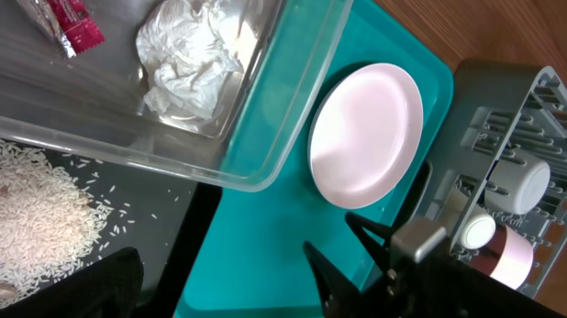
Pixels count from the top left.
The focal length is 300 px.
1. which is deeper the spot at x=310, y=201 or the spot at x=191, y=137
spot at x=310, y=201
2. Is it more than 9 cm from the camera to the spot at x=417, y=264? (yes/no)
Yes.
3. Estimate the camera's range to the spot at x=247, y=92. Give it in cm. Just the number.
28.4
4. I want to know how far the spot at x=320, y=293 is from the spot at x=310, y=201. Give it in cm. Just the number.
11.6
5. Please estimate how far the spot at x=417, y=264 lies from the spot at x=401, y=54. Give it in cm. Just the number.
27.1
6. distance from camera to the spot at x=504, y=79, in cm? Just the number.
39.7
7. What is the distance between the camera and the spot at x=320, y=293, in cm? Just the number.
30.4
